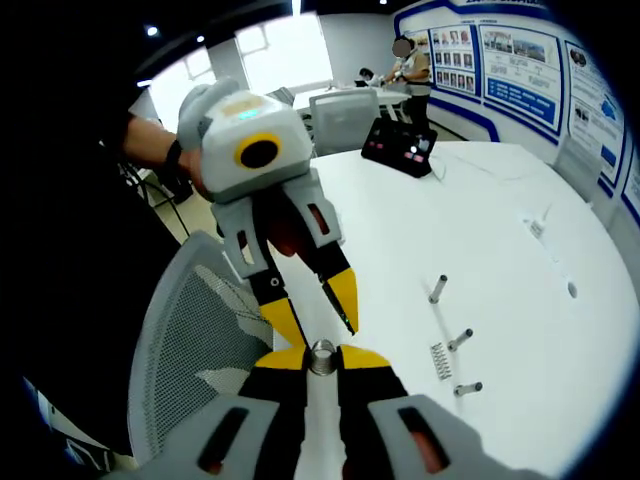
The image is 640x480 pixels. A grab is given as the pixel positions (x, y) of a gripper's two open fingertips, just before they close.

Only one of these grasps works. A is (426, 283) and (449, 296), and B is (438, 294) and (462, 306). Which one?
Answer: A

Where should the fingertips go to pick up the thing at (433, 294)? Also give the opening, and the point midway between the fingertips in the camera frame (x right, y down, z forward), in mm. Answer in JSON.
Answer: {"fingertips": [[429, 281], [446, 299]], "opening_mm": 37, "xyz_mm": [160, 60, 258]}

